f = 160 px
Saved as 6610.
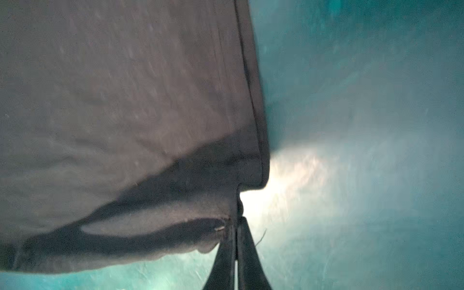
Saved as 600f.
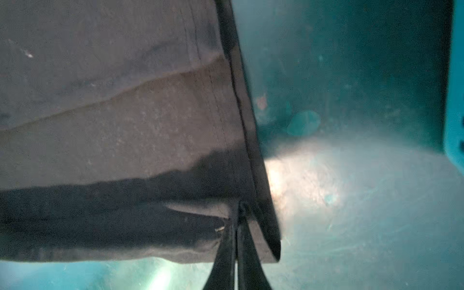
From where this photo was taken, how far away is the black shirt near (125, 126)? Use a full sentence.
The scene depth at the black shirt near (125, 126) is 12.2 cm.
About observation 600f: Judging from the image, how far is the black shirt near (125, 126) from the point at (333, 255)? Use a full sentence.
distance from the black shirt near (125, 126) to the point at (333, 255) is roughly 18.4 cm
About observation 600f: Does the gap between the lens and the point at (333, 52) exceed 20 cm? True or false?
False.
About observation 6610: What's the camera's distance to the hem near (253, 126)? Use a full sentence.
The camera is separated from the hem near (253, 126) by 12.6 cm.
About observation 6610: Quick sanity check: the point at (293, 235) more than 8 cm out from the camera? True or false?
True.
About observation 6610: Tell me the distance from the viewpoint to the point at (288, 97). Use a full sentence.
The range from the camera to the point at (288, 97) is 11.7 cm.
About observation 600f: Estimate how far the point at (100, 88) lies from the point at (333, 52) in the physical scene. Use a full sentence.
The 3D distance between the point at (333, 52) and the point at (100, 88) comes to 14.9 cm.
